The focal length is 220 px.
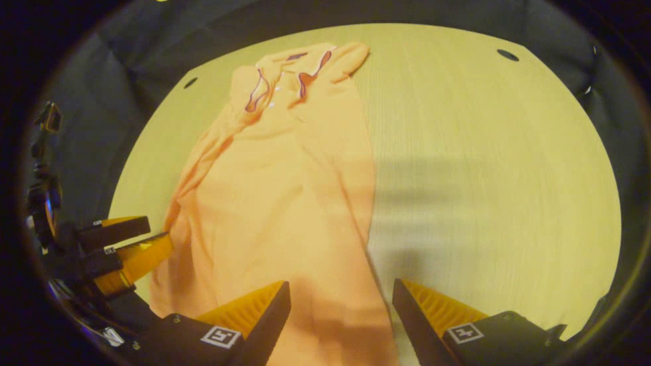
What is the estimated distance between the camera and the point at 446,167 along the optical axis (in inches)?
7.21

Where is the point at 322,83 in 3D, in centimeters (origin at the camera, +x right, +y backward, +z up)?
(-0.7, -28.6, 16.9)

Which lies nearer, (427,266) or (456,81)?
(427,266)

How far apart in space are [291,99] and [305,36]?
34.7cm

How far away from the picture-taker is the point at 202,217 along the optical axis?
22.4 centimetres

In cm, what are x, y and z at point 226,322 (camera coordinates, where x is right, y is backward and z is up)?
(-5.3, -7.7, -7.9)

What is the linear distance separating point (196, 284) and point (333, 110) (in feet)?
0.96

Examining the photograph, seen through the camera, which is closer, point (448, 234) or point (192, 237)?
point (448, 234)

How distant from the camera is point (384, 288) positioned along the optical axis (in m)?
0.15

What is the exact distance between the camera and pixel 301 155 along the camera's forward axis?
0.756 ft

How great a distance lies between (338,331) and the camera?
0.13 meters

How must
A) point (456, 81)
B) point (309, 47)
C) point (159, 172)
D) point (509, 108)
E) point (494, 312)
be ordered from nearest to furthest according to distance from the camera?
1. point (494, 312)
2. point (509, 108)
3. point (456, 81)
4. point (159, 172)
5. point (309, 47)

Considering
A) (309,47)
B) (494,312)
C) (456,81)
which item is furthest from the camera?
(309,47)

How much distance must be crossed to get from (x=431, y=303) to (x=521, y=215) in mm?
143

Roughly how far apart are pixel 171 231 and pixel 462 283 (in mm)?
335

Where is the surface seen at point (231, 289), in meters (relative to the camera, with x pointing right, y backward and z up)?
(-0.098, -0.175, -0.120)

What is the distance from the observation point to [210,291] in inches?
7.01

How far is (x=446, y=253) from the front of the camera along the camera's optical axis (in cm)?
14.7

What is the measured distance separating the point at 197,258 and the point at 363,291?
0.19 meters

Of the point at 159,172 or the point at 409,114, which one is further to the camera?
the point at 159,172

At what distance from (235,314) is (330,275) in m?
0.09

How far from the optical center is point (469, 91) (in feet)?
0.73

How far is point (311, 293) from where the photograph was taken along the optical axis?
15.7 cm
